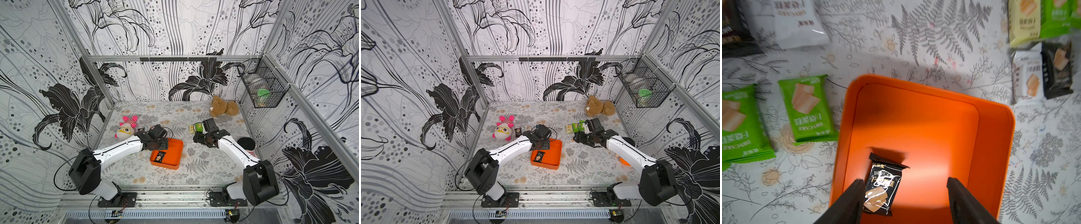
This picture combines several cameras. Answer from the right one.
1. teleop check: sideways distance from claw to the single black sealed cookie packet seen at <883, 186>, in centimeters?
Approximately 2.5 cm to the left.
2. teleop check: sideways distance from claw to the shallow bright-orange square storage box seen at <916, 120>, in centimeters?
Approximately 2.0 cm to the right.
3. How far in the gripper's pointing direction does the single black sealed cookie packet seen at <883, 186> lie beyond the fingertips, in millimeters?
About 40 mm, forward only.
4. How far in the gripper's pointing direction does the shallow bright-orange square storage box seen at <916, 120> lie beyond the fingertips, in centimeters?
Still 9.4 cm.
